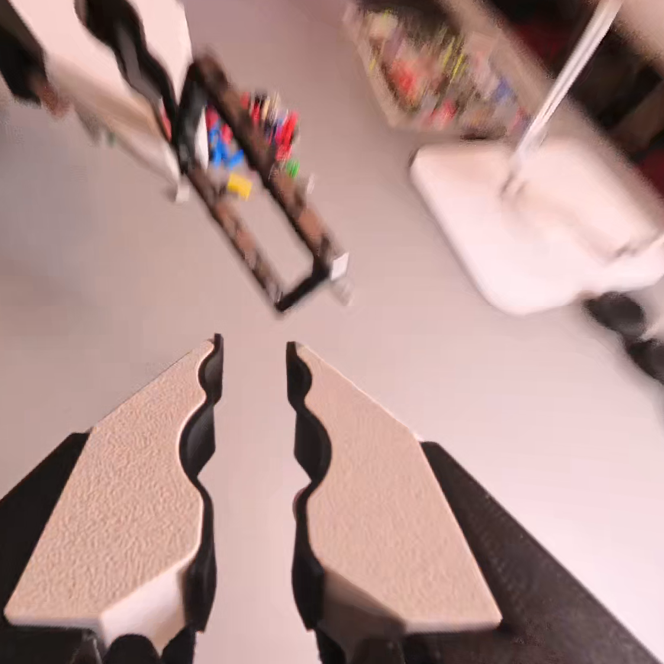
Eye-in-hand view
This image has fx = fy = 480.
**Not the pixel distance, the real one: how far is the point at x=658, y=331 from the point at x=388, y=38?**
38.4 centimeters

**I want to know how far the point at x=650, y=526 is from the camera.**
33.2 centimeters

**Estimate, in the real 3D scene, the distance from the point at x=504, y=118 to the point at x=460, y=280.**
24.8 centimeters

**How far does the point at x=460, y=280 lie from the point of view of this shot?**
39.1 centimeters

**Give me the range from the camera to the point at x=332, y=385.**
11.1 centimeters

**Which has the larger depth value, the point at x=504, y=118 or the point at x=658, y=331?**
the point at x=504, y=118

**i need the depth for the point at x=544, y=637**
6.2 centimeters

**From where this photo was taken, how far away is the point at x=388, y=38?**
54.8 centimeters

